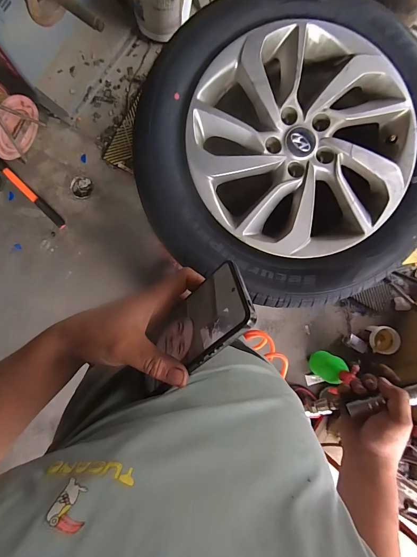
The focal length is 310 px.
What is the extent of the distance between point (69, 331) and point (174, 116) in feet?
1.520

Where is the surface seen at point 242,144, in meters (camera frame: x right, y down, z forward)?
(0.060, -0.265, 0.605)

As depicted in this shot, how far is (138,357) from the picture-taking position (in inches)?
11.17

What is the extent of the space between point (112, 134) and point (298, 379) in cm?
147.5

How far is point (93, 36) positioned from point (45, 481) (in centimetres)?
171.4

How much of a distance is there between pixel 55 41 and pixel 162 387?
1.561 meters

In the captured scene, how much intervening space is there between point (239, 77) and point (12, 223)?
4.127 feet

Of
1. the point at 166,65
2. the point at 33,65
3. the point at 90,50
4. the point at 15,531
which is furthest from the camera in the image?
the point at 90,50

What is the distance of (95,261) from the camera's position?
1.486 meters

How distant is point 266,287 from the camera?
2.026 feet

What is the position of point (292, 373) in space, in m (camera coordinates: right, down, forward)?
(0.382, 0.449, 1.531)

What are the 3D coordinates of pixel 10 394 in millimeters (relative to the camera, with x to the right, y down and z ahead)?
(-199, 114, 288)

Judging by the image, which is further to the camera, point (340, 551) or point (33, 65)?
point (33, 65)

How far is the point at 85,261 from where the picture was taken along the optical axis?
145.5 cm

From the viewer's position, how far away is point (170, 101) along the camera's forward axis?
0.573 metres

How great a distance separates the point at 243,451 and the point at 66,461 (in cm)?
14.3

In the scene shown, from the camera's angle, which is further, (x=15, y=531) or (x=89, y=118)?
(x=89, y=118)

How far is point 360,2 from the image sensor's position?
63.0 cm

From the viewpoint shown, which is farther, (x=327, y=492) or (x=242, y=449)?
(x=327, y=492)

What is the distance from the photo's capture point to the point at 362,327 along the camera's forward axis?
1558mm

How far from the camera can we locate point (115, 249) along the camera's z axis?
1.539m

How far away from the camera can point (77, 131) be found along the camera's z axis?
1387mm

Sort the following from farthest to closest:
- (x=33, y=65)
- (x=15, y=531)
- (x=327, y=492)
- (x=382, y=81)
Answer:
(x=33, y=65), (x=382, y=81), (x=327, y=492), (x=15, y=531)
